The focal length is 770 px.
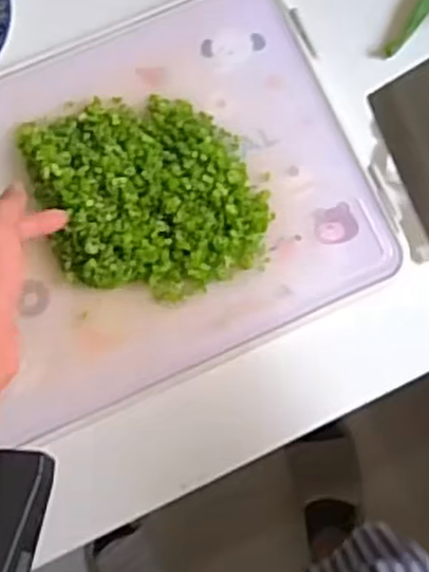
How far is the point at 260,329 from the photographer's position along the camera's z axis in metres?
0.673

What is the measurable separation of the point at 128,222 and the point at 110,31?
19.1cm

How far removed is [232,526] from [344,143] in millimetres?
967

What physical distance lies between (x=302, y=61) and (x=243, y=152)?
101 mm

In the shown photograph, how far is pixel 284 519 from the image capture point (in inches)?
57.62

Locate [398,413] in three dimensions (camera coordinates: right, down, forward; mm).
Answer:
(381, 258, 1638)

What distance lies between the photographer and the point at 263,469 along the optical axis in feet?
4.859

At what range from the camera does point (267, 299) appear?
0.669 m

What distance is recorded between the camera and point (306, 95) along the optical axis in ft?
2.252

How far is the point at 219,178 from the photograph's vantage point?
0.657 meters

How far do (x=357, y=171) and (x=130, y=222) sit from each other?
0.207 meters

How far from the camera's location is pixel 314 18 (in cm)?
69.1

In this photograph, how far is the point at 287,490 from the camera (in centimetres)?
146.5

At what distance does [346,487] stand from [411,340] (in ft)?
2.740

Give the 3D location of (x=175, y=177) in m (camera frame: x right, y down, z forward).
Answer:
(-0.033, -0.094, 0.654)

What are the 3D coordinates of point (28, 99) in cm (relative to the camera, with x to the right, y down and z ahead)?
(-16.7, -16.7, 67.6)

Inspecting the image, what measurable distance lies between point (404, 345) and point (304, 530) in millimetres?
846

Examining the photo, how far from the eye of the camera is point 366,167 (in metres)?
0.678
